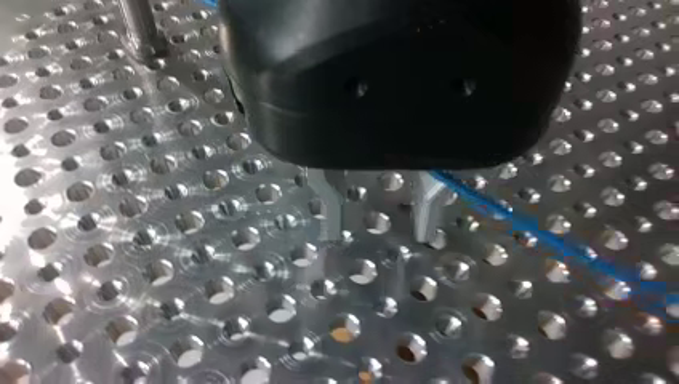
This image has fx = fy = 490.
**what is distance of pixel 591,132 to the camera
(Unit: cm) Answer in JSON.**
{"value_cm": 20.3}

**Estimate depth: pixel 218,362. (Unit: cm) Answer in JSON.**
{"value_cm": 13.7}

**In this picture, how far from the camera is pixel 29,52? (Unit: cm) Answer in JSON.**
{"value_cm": 21.0}

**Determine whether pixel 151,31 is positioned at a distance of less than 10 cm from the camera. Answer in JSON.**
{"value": false}

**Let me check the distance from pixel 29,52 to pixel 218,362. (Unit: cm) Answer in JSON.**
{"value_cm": 16.7}

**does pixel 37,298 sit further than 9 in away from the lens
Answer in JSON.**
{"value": false}

